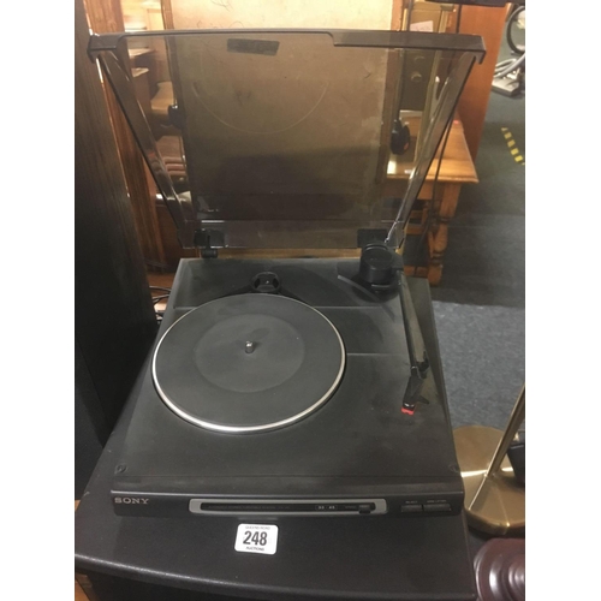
the brass metal object seen at 492,476 camera range = 121.9 centimeters
range pixel 472,398 to the smoked plastic dust cover seen at 287,128 = 71.1 centimeters
the white paper tag seen at 256,539 range from camera = 78.5 centimeters
further back: pixel 394,141 or the black platter mat seen at 249,363 = pixel 394,141
